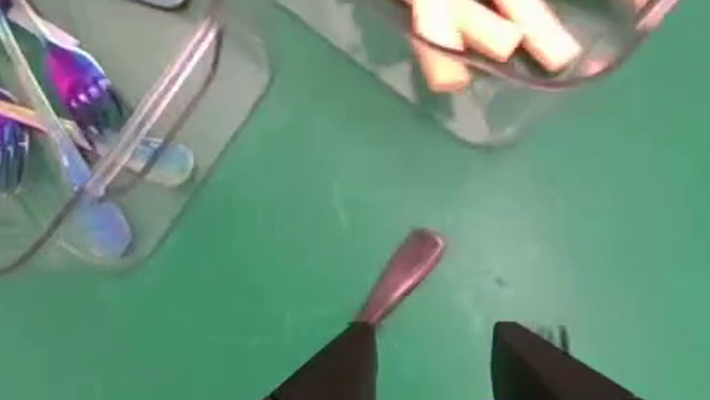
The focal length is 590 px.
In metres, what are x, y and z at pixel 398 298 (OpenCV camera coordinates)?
(0.022, 0.048, 0.283)

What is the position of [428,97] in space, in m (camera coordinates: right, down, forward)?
(0.038, -0.052, 0.308)

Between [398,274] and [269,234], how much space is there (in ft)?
0.222

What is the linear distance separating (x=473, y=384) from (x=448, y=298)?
0.043 metres

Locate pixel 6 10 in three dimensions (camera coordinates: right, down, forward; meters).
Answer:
(-0.180, -0.097, 0.315)

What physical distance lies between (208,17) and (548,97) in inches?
7.23

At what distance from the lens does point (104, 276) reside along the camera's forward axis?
29.1 cm

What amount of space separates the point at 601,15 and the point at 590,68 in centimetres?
3.1

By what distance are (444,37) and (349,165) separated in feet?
0.257

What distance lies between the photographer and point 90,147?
11.94 inches

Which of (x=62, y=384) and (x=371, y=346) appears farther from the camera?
(x=62, y=384)

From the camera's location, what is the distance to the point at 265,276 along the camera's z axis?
28.9 centimetres

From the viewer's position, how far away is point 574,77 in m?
0.302

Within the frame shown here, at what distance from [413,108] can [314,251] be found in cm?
8.9

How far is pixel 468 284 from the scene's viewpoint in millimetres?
285

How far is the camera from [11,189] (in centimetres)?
30.1

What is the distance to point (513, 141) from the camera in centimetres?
30.1

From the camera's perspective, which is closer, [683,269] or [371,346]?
[371,346]

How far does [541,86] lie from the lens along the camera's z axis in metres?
0.305

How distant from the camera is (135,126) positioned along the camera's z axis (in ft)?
1.003
